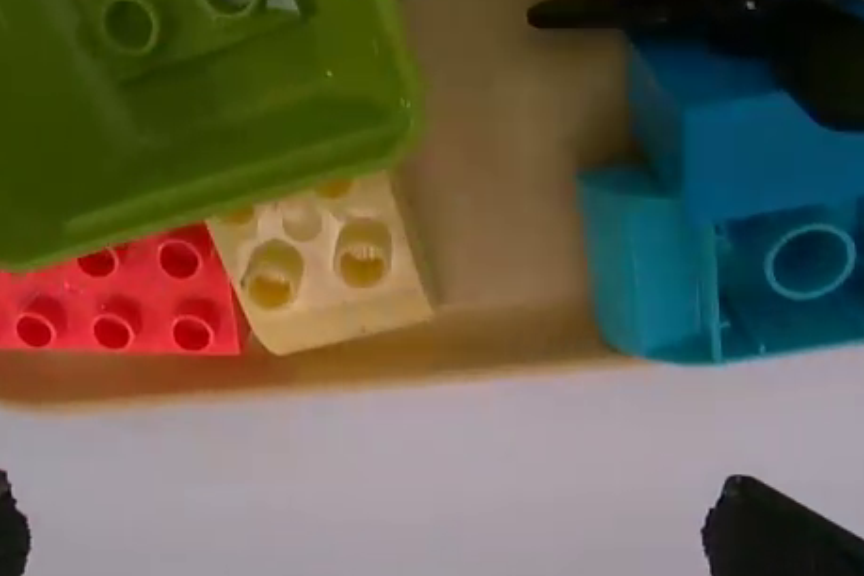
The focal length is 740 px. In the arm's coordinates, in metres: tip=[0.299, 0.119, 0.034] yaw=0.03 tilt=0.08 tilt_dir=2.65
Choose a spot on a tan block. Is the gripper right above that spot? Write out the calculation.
Tan block: pixel (326, 262)
Spot straight below the gripper: (379, 336)
Offset right in the picture ~ -0.009 m
Offset up in the picture ~ 0.016 m
Picture right, in the arm's axes = (cos(yaw), sin(yaw)) = (cos(0.03), sin(0.03)) = (1.000, 0.030)
Picture up, in the arm's axes = (-sin(yaw), cos(yaw)) = (-0.030, 1.000)
Move = offset right * picture right + offset up * picture up = -0.009 * (1.000, 0.030) + 0.016 * (-0.030, 1.000) = (-0.009, 0.016) m
Goal = tip + move = (0.299, 0.119) + (-0.009, 0.016) = (0.290, 0.135) m
Length of the move = sqrt((-0.009)**2 + 0.016**2) = 0.018 m
Lined up (within 0.02 m)? 0.018 < 0.02, so yes
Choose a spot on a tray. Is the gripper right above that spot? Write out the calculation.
Tray: pixel (492, 341)
Spot straight below the gripper: (379, 336)
Offset right in the picture ~ 0.023 m
Offset up in the picture ~ -0.007 m
Picture right, in the arm's axes = (cos(yaw), sin(yaw)) = (cos(0.03), sin(0.03)) = (1.000, 0.030)
Picture up, in the arm's axes = (-sin(yaw), cos(yaw)) = (-0.030, 1.000)
Move = offset right * picture right + offset up * picture up = 0.023 * (1.000, 0.030) + (-0.007) * (-0.030, 1.000) = (0.023, -0.006) m
Goal = tip + move = (0.299, 0.119) + (0.023, -0.006) = (0.322, 0.113) m
Length of the move = sqrt(0.023**2 + (-0.006)**2) = 0.024 m
Lined up (within 0.02 m)? 0.024 >= 0.02, so no
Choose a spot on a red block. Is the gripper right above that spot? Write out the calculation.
Red block: pixel (81, 305)
Spot straight below the gripper: (379, 336)
Offset right in the picture ~ -0.059 m
Offset up in the picture ~ 0.001 m
Picture right, in the arm's axes = (cos(yaw), sin(yaw)) = (cos(0.03), sin(0.03)) = (1.000, 0.030)
Picture up, in the arm's axes = (-sin(yaw), cos(yaw)) = (-0.030, 1.000)
Move = offset right * picture right + offset up * picture up = -0.059 * (1.000, 0.030) + 0.001 * (-0.030, 1.000) = (-0.059, -0.001) m
Goal = tip + move = (0.299, 0.119) + (-0.059, -0.001) = (0.240, 0.118) m
Length of the move = sqrt((-0.059)**2 + (-0.001)**2) = 0.059 m
Lined up (within 0.02 m)? 0.059 >= 0.02, so no
